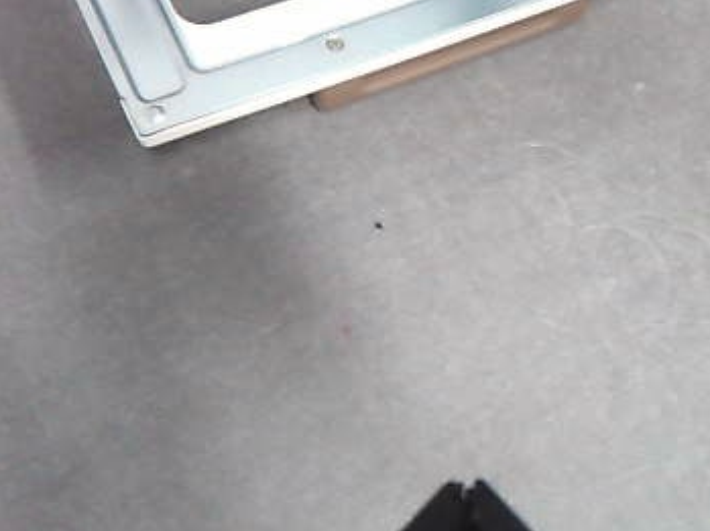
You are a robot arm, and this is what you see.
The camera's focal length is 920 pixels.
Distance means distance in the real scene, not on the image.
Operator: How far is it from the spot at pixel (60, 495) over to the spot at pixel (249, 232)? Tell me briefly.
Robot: Close to 4.9 inches.
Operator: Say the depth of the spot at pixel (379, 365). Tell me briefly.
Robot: Estimated at 14.6 inches.
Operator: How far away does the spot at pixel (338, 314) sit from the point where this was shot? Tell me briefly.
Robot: Close to 14.9 inches.
